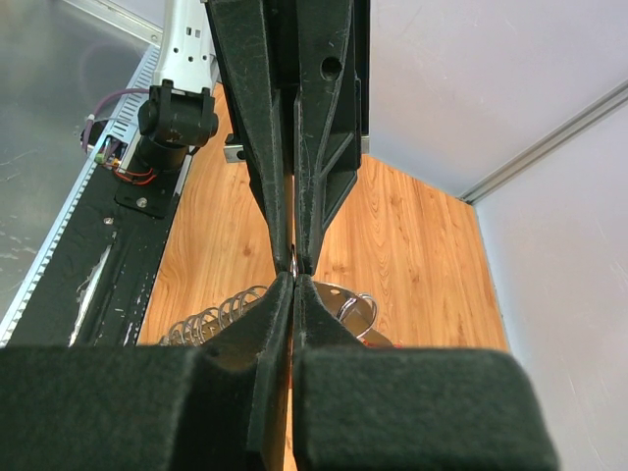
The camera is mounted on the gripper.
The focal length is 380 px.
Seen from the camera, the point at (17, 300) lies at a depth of 399 mm.
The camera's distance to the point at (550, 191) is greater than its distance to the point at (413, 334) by 180 mm.
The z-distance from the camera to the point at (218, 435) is 43 mm.
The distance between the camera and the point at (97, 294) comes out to 442 mm.
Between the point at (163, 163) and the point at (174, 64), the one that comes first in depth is the point at (174, 64).
